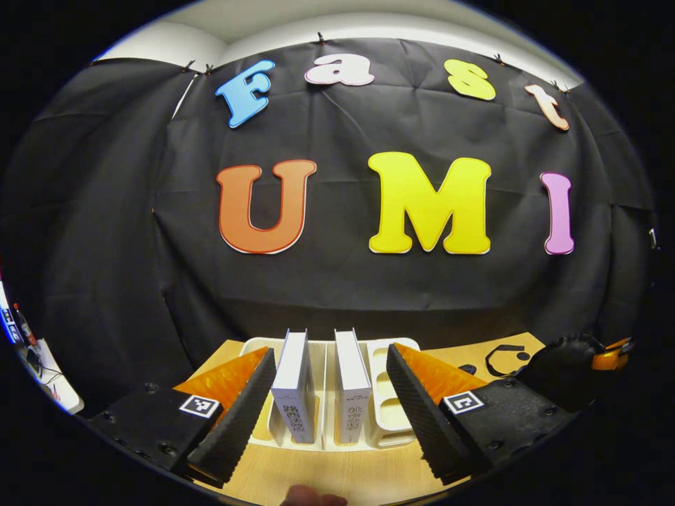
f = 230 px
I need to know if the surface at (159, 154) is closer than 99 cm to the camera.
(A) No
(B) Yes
(B)

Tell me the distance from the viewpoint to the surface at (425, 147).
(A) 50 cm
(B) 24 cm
(A)

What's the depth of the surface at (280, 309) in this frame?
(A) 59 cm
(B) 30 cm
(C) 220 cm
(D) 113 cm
(A)

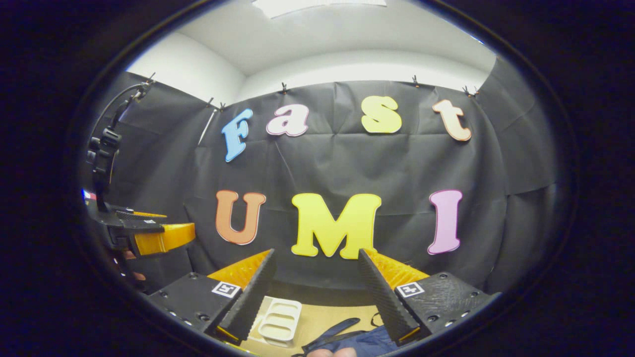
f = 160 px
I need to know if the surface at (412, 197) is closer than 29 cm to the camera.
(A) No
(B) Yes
(A)

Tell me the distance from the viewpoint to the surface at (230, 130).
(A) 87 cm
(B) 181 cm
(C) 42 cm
(A)

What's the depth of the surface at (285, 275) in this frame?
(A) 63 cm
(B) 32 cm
(A)

